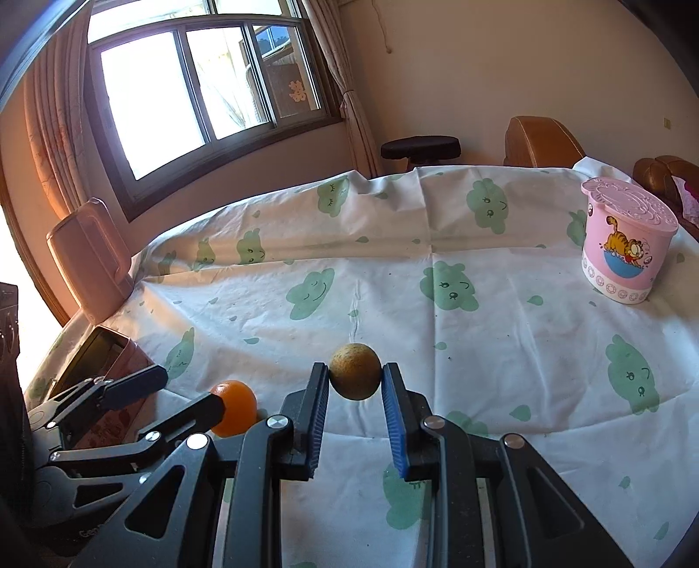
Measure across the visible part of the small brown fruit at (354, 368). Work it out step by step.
True size ≈ 2.6 cm
Opposite edges: (351, 343), (359, 400)
Size in pixels = √((359 − 351)² + (400 − 343)²) = 58 px
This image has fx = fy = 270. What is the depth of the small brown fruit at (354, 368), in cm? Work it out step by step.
Distance = focal length × true size / size in pixels = 270 × 2.6 / 58 = 12.1 cm
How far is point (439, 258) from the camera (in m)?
0.243
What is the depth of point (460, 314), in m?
0.185
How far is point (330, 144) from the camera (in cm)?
184.9
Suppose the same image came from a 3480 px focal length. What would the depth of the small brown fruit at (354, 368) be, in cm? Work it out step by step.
Distance = focal length × true size / size in pixels = 3480 × 2.6 / 58 = 156.0 cm
